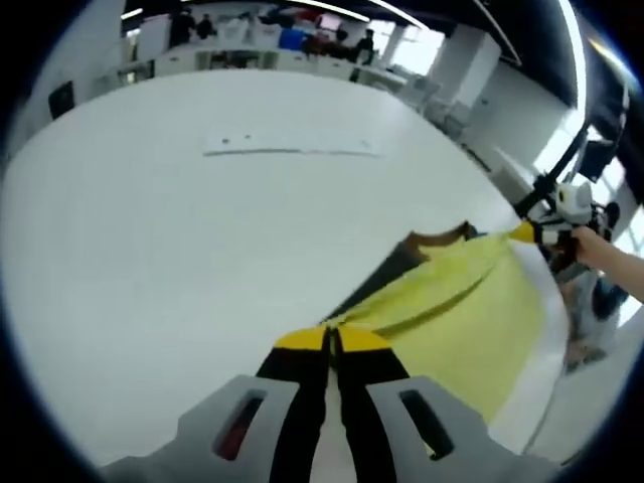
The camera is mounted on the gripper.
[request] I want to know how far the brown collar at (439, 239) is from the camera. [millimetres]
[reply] 241 mm from the camera.
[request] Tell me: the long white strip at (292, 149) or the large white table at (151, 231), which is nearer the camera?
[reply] The large white table is in front.
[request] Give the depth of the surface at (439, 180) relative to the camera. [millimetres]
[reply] I'd say 362 mm.
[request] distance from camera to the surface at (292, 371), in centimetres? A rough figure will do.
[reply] It's about 7 cm away.
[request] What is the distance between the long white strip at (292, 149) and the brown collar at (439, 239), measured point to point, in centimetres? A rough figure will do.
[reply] Best guess: 23 cm.
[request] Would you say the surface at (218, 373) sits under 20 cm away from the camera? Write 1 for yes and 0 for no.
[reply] 1
